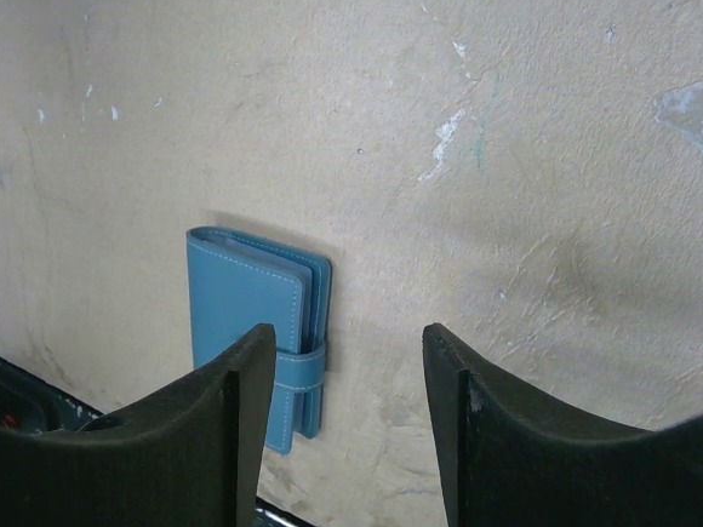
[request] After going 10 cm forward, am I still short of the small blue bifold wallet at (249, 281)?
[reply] No.
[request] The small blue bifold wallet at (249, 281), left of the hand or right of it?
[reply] Easy: left.
